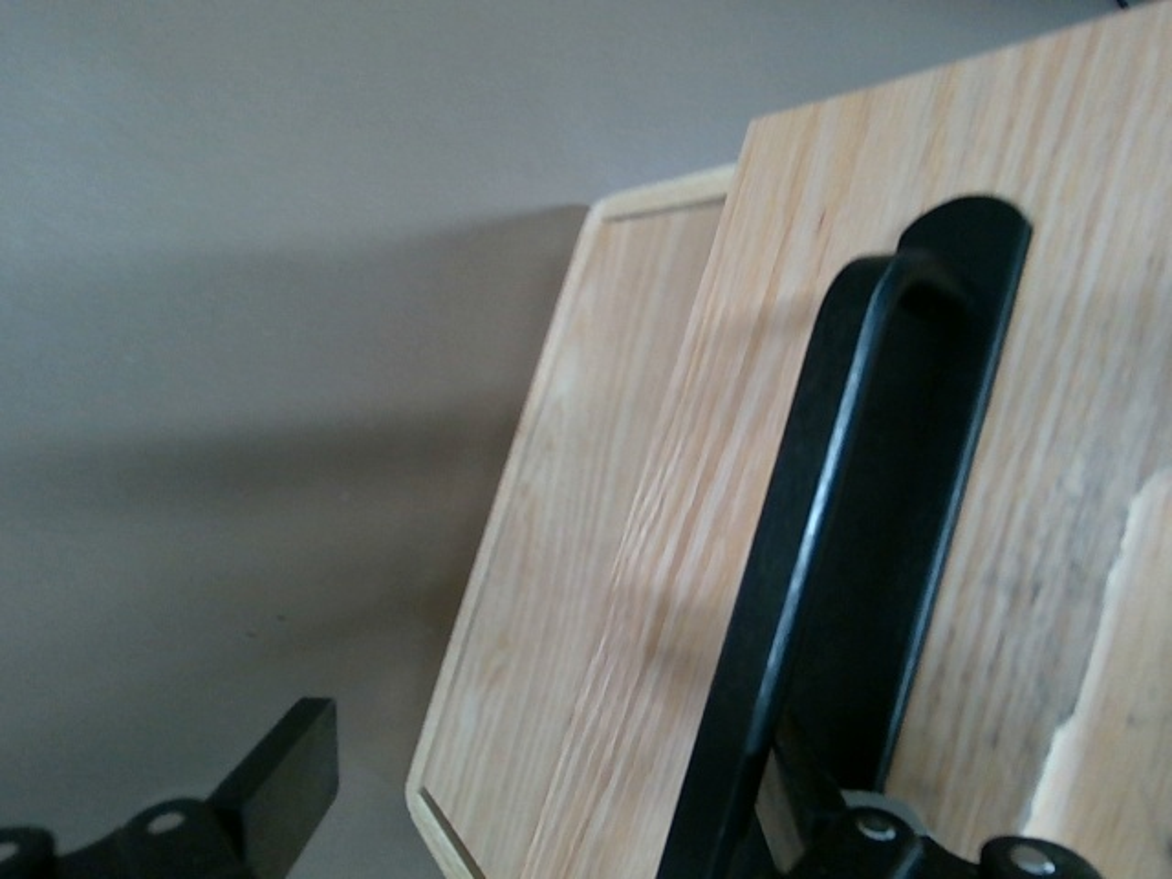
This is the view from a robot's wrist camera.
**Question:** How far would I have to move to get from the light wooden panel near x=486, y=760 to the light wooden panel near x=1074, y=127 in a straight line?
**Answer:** 31.6 cm.

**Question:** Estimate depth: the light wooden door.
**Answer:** 29.5 cm.

